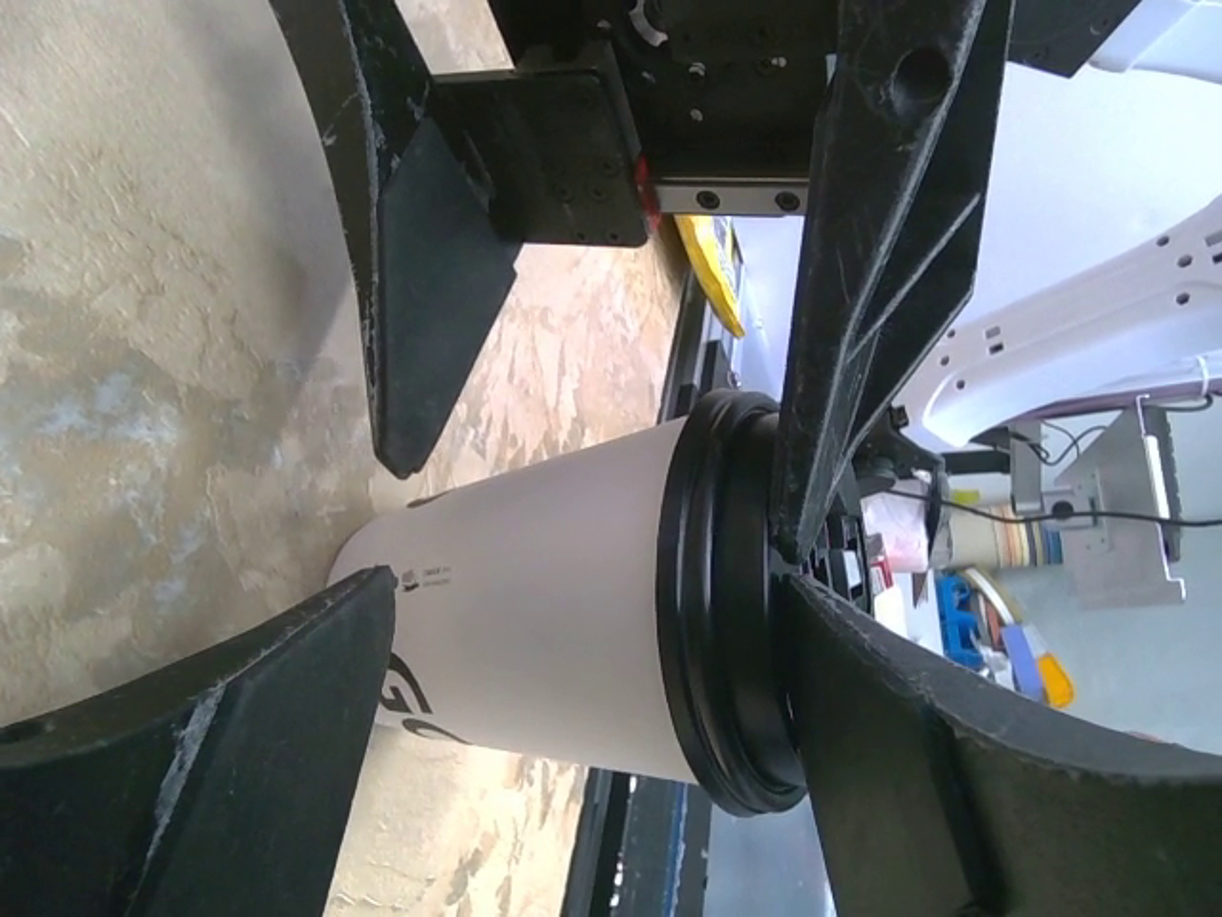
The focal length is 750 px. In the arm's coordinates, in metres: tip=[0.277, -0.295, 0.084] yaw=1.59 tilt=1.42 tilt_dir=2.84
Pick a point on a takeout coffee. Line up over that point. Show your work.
Takeout coffee: pixel (556, 612)
Going straight down, the gripper lands at: (502, 595)
Error right in the image ≈ -0.006 m (as if seen from straight overhead; perspective puts the point's pixel right of the landing spot)
Error up in the image ≈ -0.005 m
Image right, in the arm's axes = (cos(yaw), sin(yaw)) = (cos(1.59), sin(1.59)) = (-0.019, 1.000)
Image up, in the arm's axes = (-sin(yaw), cos(yaw)) = (-1.000, -0.019)
Move = error right · image right + error up · image up = -0.006 · (-0.019, 1.000) + (-0.005) · (-1.000, -0.019) = (0.005, -0.006) m
Target = tip + move = (0.277, -0.295) + (0.005, -0.006) = (0.282, -0.301) m
Distance to move = √(0.005² + (-0.006)²) = 0.008 m
Lined up before the move (within 0.02 m)? 0.008 < 0.02, so yes
